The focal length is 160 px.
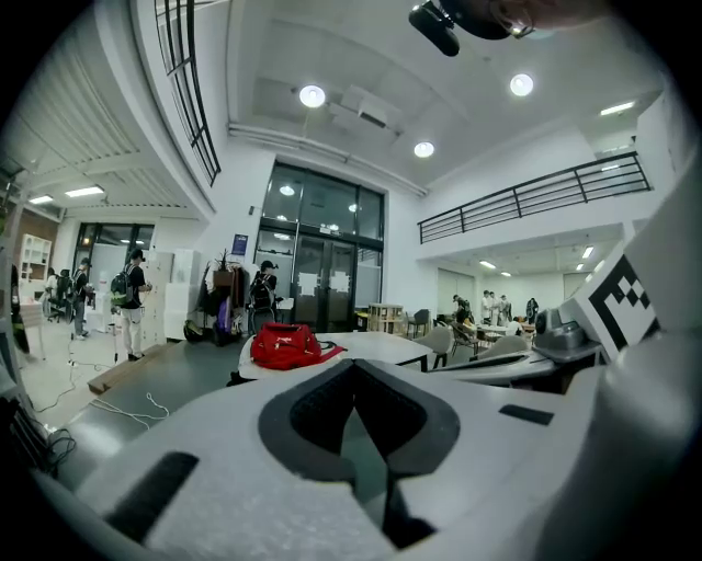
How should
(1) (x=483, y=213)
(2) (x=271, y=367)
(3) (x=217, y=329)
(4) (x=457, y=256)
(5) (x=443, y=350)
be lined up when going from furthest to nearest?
(4) (x=457, y=256), (1) (x=483, y=213), (3) (x=217, y=329), (5) (x=443, y=350), (2) (x=271, y=367)

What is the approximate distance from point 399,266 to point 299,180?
3.80m

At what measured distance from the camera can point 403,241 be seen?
5.03m

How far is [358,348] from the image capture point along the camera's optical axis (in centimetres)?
104.1

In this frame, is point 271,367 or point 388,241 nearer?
point 271,367

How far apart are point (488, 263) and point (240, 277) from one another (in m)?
6.79

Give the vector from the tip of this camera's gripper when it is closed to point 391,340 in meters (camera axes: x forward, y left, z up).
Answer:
(1.158, -0.306, -0.427)

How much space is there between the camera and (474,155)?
329.4 centimetres

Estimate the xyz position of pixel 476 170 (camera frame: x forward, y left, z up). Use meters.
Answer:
(3.508, -3.512, 3.107)

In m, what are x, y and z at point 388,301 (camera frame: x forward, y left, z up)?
(4.626, -1.052, -0.613)

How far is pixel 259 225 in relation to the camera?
3.35 meters

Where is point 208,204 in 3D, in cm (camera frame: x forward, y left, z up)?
(247.2, 277.5, 148.3)

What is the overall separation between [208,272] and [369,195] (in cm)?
480.7

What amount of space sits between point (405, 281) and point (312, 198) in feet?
11.83

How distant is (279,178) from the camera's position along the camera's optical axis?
380.0cm

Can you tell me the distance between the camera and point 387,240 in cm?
479.0

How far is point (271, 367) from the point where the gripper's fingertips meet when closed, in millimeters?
696

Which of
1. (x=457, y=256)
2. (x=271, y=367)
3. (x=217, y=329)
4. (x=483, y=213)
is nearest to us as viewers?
(x=271, y=367)

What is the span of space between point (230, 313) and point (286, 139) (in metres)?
4.17

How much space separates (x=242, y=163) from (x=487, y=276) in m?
9.17

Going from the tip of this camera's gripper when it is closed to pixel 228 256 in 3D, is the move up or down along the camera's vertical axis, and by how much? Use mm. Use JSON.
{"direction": "up", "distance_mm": 534}

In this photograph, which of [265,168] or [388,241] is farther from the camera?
[388,241]

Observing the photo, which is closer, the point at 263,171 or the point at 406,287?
the point at 263,171

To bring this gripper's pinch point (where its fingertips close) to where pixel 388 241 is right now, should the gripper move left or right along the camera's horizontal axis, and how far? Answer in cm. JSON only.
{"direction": "right", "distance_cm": 108.6}

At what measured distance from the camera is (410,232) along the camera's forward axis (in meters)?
5.20

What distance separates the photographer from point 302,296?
3941 millimetres

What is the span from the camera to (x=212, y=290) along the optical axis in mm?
2402
